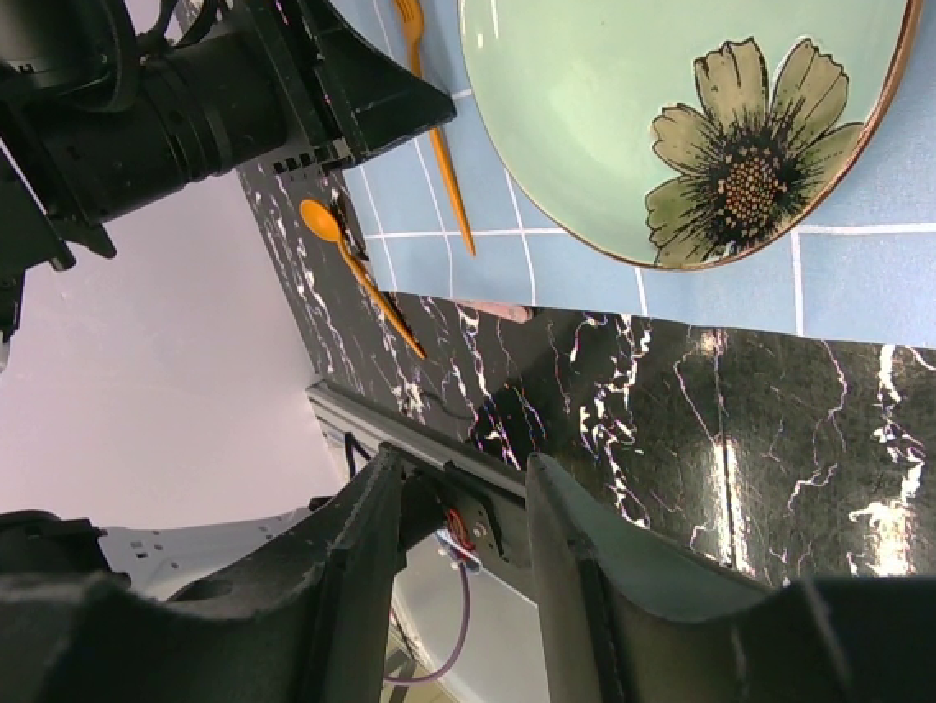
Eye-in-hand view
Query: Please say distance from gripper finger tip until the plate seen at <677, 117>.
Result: About 0.188 m.
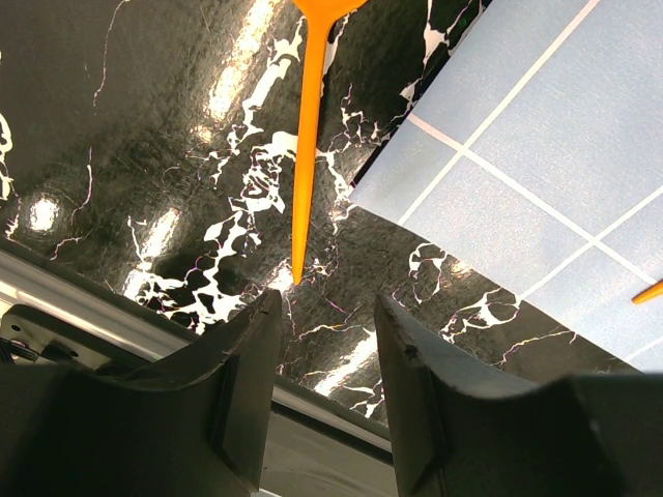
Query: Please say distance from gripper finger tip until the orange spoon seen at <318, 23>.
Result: About 0.104 m.
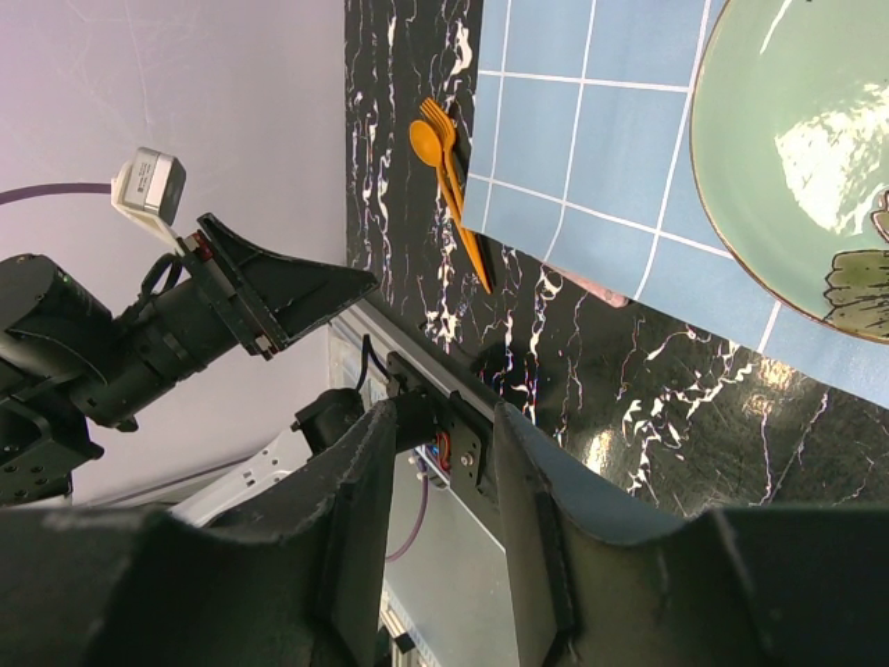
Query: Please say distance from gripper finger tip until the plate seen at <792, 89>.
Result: About 0.235 m.
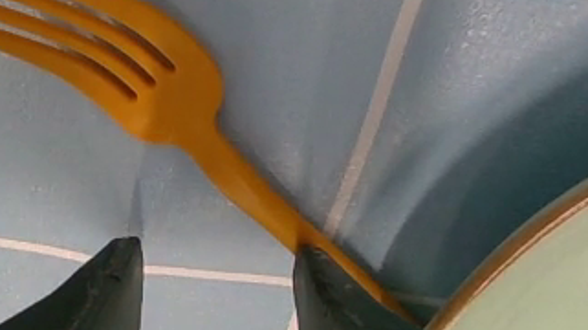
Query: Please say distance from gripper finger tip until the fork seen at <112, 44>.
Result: About 0.051 m.
